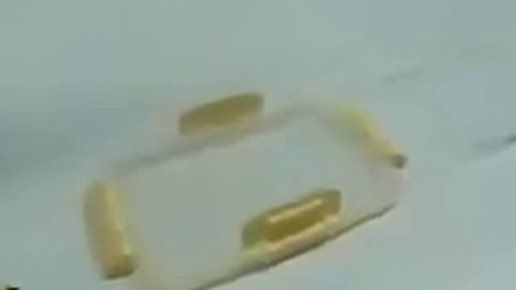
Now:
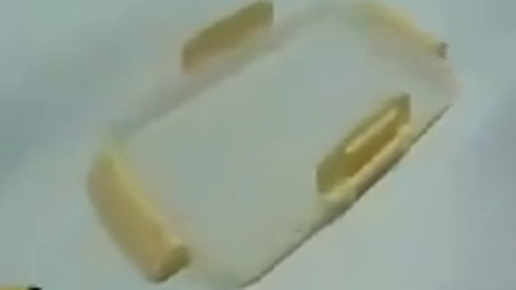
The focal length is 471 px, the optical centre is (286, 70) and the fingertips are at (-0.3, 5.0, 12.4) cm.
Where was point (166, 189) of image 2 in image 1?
[138, 218]
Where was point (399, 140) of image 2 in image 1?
[326, 225]
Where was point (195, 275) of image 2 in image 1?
[136, 282]
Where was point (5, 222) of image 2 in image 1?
[14, 214]
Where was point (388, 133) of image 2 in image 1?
[313, 217]
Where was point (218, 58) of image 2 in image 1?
[208, 130]
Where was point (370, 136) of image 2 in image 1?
[293, 215]
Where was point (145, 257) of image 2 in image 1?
[104, 262]
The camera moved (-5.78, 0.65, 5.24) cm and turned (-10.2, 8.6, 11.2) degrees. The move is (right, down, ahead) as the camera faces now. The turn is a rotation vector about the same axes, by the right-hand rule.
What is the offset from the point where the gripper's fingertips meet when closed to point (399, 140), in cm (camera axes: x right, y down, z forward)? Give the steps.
Match in image 1: (326, 225)
Lens distortion: small
Without the rotation = (326, 225) rotated by (10.2, -8.6, -11.2) degrees = (275, 133)
Shift in x = 275 − 399 = -124 px
Pixels from centre = 275 − 286 = -11 px
Depth = (focal length × move right − pixels from centre × move ahead) ÷ shift = (471 × (-5.78) − (-11) × 5.24) ÷ (-124) = (-2722.38 − (-57.64)) ÷ (-124) = -2664.74 ÷ (-124) = 21.5 cm
Right of the camera ≈ 5.3 cm
Down from the camera ≈ 3.3 cm
From the fingertips = (right, down, depth) − fingertips = (5.3, 3.3, 21.5) − (-0.3, 5.0, 12.4) = (5.6, -1.7, 9.1) cm
Would the fingertips close on that exact spot? no
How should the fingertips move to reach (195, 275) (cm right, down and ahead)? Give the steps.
Match in image 1: (136, 282)
Lens distortion: too large to triangulate
Depth ≈ 17.7 cm
Right of the camera ≈ -3.7 cm
Down from the camera ≈ 8.4 cm
From the fingertips = (right, down, depth) − fingertips = (-3.7, 8.4, 17.7) − (-0.3, 5.0, 12.4) = (-3.4, 3.4, 5.3) cm
Would the fingertips close on that exact spot? no
